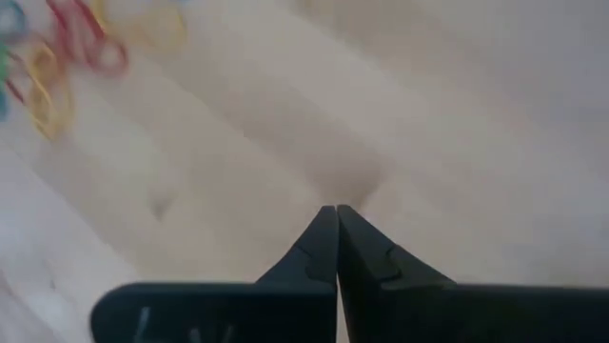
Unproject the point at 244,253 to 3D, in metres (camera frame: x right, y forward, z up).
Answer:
(-0.043, 0.224, -0.060)

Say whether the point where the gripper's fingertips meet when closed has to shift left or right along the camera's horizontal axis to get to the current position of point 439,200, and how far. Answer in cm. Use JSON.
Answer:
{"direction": "right", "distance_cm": 7.6}

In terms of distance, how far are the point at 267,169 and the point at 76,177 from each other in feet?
0.563

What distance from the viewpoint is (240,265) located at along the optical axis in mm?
224

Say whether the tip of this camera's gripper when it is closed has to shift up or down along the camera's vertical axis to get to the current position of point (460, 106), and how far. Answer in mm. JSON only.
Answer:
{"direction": "up", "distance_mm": 59}

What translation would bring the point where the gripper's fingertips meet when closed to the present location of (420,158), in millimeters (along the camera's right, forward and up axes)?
(65, 90, 26)

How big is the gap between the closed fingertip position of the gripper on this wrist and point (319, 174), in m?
0.105

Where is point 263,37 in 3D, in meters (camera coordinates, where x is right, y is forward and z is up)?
(-0.029, 0.226, 0.097)

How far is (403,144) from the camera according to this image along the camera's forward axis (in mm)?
201

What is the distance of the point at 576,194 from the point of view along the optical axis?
0.179 meters

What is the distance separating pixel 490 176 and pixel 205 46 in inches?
8.65

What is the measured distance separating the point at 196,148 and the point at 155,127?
0.041 m

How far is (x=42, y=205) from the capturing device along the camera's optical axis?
0.268m

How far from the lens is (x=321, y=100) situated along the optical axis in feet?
0.704

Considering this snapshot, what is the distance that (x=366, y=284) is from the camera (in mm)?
66

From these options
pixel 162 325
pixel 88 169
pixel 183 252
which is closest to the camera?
pixel 162 325

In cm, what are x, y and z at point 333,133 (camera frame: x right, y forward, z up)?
(2.1, 21.2, 2.5)

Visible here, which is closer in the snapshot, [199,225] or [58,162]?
[199,225]

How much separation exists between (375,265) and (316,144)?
154mm

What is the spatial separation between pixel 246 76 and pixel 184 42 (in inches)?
2.42

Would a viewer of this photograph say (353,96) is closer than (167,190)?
Yes

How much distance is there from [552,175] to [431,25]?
0.387 feet

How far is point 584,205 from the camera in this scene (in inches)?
6.99

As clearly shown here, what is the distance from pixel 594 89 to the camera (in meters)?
0.178

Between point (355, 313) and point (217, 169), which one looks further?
point (217, 169)

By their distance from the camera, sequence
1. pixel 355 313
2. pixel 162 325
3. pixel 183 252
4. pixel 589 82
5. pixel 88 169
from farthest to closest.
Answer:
pixel 88 169
pixel 183 252
pixel 589 82
pixel 355 313
pixel 162 325

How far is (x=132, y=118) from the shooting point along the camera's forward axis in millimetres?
249
